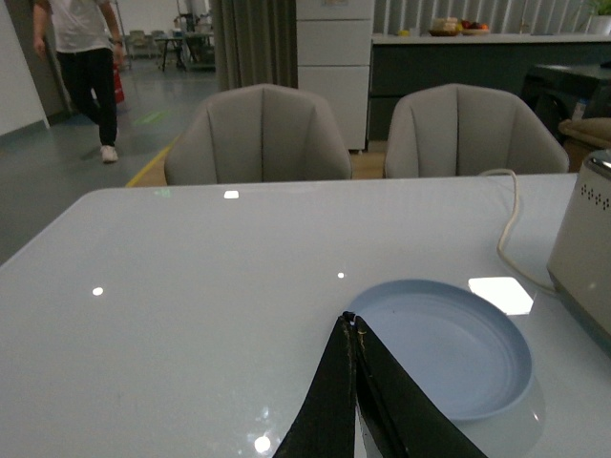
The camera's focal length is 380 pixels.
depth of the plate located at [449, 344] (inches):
17
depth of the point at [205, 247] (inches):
25
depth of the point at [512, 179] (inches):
34
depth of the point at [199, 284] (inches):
21
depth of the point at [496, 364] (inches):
16
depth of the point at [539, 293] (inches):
20
